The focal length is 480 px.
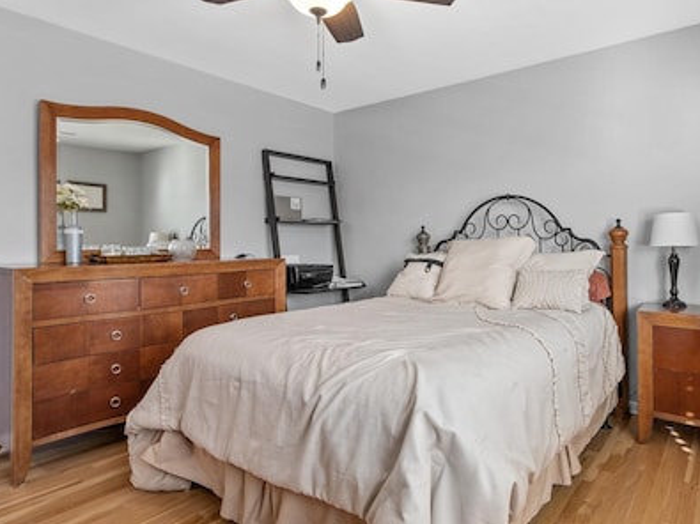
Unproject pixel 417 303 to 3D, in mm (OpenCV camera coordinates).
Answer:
(458, 271, 3091)

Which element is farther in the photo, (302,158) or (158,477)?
(302,158)

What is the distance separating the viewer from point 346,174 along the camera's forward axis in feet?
15.5

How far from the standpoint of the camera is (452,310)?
2.76 metres

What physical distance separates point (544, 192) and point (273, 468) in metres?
2.61

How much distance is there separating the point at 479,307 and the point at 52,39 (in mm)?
3005

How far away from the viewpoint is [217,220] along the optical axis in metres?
3.86

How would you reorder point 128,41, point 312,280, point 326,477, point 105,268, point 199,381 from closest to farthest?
point 326,477
point 199,381
point 105,268
point 128,41
point 312,280

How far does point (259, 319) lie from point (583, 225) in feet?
7.30

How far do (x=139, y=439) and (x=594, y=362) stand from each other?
7.28 ft

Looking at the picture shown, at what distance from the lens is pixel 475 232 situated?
3.72 m

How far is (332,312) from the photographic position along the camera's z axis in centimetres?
273

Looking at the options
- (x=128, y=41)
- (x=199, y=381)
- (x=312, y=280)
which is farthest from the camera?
(x=312, y=280)

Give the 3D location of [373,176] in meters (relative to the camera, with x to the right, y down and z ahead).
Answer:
(0.25, -0.81, 4.48)

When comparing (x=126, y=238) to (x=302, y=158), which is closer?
(x=126, y=238)

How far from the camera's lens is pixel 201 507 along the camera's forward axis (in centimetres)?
221

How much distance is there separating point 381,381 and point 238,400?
0.67 m

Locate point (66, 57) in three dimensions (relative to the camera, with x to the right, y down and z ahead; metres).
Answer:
(-1.68, -1.25, 3.15)

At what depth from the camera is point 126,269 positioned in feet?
9.42

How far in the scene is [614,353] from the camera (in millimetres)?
2598

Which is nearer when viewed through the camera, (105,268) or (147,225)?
(105,268)

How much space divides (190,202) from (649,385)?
3287mm

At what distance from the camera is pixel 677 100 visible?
2.68 m
